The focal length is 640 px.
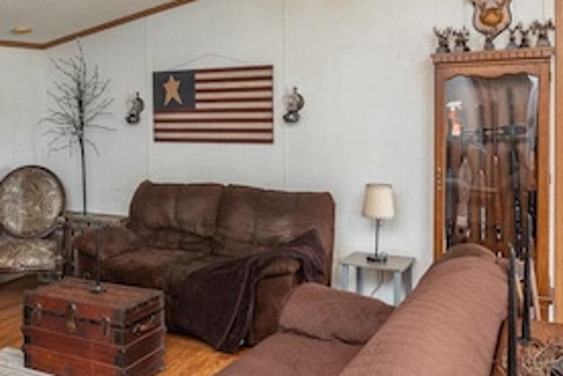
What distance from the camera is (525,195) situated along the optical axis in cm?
424

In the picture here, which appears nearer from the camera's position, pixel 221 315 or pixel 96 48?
pixel 221 315

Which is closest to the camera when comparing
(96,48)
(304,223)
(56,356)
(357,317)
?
(357,317)

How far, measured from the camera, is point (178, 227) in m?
4.94

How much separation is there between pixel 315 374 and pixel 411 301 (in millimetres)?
567

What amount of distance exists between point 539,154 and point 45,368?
3.18m

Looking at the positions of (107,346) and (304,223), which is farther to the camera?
(304,223)

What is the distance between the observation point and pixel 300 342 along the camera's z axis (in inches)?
114

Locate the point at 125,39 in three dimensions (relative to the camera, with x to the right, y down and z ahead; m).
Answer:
(-1.39, -1.32, 5.43)

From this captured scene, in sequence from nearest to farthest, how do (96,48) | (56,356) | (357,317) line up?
(357,317), (56,356), (96,48)

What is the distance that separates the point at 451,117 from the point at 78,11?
286 cm

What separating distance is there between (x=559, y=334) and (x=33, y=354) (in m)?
2.66

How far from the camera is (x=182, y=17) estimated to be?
520cm

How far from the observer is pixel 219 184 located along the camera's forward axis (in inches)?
197

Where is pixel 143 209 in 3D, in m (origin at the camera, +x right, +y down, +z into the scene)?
(-1.13, 0.17, 5.07)

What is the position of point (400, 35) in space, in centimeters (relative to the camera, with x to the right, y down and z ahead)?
(79, -106, 454)

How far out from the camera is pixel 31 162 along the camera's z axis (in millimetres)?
5696

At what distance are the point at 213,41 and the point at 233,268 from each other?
78.4 inches

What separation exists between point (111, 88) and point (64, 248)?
1479 millimetres

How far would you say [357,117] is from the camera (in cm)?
472

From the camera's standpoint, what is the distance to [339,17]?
4.70m

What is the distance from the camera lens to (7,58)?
5288mm

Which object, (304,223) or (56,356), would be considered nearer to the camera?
(56,356)
